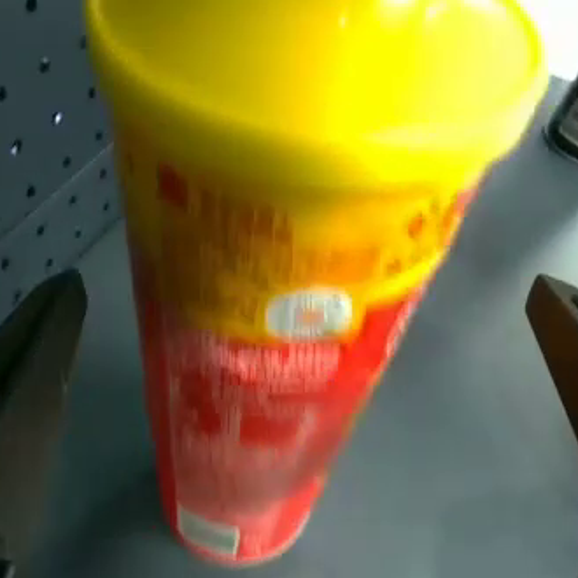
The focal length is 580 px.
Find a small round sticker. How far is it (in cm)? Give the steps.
Pixel: (309, 314)
Opposite edges: (267, 314), (351, 314)
Size in the image = 351 - 267 = 84 px
True size ≈ 1.5 cm
Depth = focal length * true size / size in the image = 580 * 1.5 / 84 = 10.4 cm
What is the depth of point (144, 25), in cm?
7.7
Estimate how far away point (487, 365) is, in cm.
30.2
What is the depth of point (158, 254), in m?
0.10
